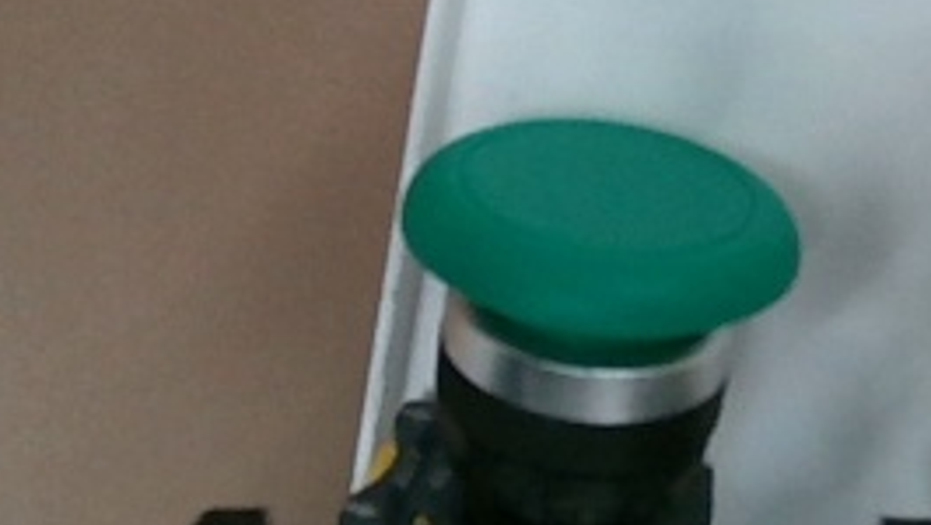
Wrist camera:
[request] Roughly how long would you say the green-capped button is, in meters?
[reply] 0.037
